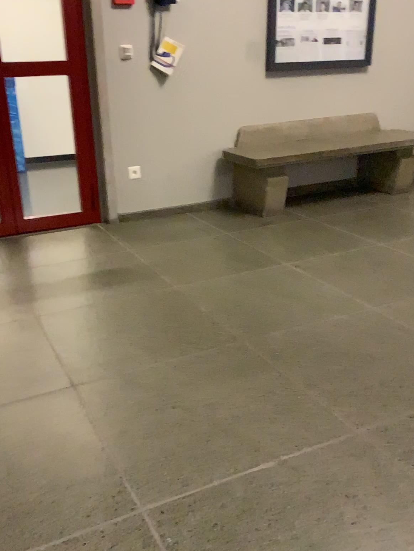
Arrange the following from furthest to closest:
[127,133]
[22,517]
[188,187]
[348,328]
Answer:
[188,187], [127,133], [348,328], [22,517]

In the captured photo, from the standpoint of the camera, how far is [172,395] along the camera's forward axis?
2005mm

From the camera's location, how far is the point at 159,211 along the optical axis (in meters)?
4.23

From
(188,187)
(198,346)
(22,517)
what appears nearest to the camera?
(22,517)

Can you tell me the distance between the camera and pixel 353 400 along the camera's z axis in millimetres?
1966

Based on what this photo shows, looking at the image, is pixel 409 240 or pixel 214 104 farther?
pixel 214 104

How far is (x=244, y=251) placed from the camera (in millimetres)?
3487

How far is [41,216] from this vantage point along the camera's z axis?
3.91 meters

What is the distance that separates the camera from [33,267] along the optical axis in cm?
326

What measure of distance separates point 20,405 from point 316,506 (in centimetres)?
104

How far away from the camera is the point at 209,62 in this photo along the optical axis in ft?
13.2

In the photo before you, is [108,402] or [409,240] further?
[409,240]

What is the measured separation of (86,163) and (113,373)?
2083mm

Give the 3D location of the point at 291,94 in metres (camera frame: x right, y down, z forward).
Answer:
(0.67, -1.42, 4.44)

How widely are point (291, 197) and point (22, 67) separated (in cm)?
224

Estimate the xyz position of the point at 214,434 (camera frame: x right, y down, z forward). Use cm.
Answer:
(2, 50, 179)

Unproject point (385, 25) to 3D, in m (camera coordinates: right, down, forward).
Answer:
(1.46, -2.05, 4.65)

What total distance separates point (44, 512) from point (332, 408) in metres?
0.97

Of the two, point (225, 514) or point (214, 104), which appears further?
point (214, 104)

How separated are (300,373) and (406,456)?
0.53 meters

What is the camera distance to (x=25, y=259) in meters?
3.39

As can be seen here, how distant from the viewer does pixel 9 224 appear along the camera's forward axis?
12.3 feet

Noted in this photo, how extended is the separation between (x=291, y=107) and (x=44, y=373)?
317cm
